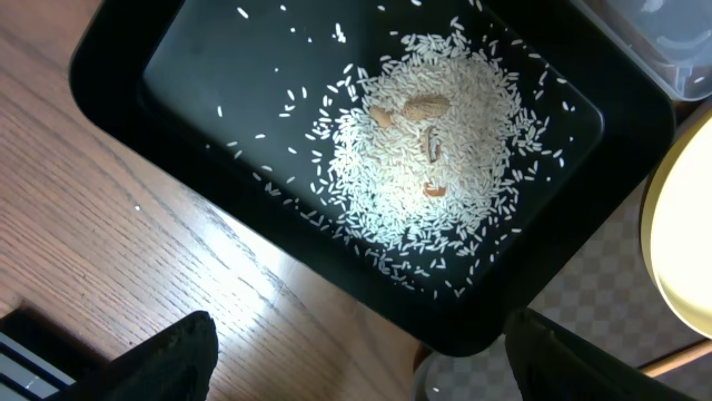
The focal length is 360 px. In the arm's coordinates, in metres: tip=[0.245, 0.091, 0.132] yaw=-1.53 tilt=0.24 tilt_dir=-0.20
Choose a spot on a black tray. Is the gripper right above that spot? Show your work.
Black tray: pixel (200, 67)
Going straight down, the gripper lands at: (344, 205)
Error right in the image: about -0.084 m
Error up in the image: about 0.082 m
Image right, in the arm's axes = (cos(yaw), sin(yaw)) = (cos(-1.53), sin(-1.53)) = (0.041, -0.999)
Image up, in the arm's axes = (-sin(yaw), cos(yaw)) = (0.999, 0.041)
Move = error right * image right + error up * image up = -0.084 * (0.041, -0.999) + 0.082 * (0.999, 0.041) = (0.078, 0.087) m
New position = tip + move = (0.245, 0.091) + (0.078, 0.087) = (0.323, 0.178) m
Length of the move = sqrt(0.078^2 + 0.087^2) = 0.117 m
Lined up (within 0.02 m)? 0.117 >= 0.02, so no
